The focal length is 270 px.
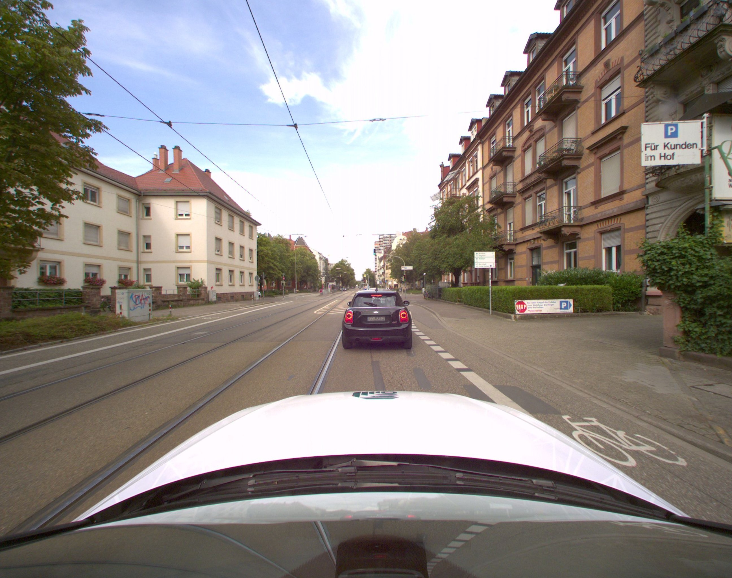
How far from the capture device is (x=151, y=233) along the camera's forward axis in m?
24.9

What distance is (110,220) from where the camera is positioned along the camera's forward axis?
869 inches

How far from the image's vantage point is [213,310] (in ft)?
67.0

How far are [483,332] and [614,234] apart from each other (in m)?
9.90

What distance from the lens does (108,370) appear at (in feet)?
17.5

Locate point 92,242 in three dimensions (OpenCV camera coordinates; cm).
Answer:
(-2109, -333, 2076)

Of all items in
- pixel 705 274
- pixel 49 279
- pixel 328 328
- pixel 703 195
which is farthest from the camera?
pixel 49 279

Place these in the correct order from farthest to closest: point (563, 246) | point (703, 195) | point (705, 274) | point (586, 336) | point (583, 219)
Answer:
point (563, 246), point (583, 219), point (586, 336), point (703, 195), point (705, 274)

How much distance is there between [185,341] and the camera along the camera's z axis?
821 centimetres

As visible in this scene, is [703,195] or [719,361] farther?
[703,195]

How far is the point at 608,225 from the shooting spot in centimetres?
1319

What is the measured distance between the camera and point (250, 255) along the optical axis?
35.5m

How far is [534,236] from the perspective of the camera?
727 inches

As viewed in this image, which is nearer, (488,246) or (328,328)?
(328,328)

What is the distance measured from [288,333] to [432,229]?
18634mm

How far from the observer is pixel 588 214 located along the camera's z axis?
47.0ft

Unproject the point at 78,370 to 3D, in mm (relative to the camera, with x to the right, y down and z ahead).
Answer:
(-5665, 1595, 5292)

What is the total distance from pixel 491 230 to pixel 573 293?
11.5m

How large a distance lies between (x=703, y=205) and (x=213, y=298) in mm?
29377

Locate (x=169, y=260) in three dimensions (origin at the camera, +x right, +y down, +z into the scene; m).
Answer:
(-18.35, -2.43, 24.97)

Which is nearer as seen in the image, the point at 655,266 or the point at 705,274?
the point at 705,274

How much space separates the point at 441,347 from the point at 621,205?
12.3 m

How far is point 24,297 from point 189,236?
46.0 ft
